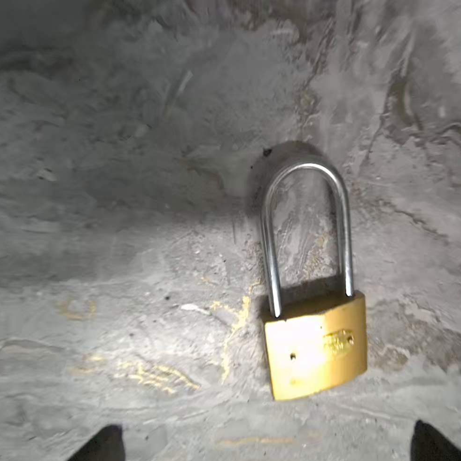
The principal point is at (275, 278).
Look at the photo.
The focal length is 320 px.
Position of the brass padlock w.r.t. the fingertips, camera axes x right, y down, z forward, in millimetres.
(25, -16, 67)
What is the position of the shackle relative to the gripper's fingertip point, as x, y, z in millimetres with camera axes x right, y down, z forward?
(16, -95, 57)
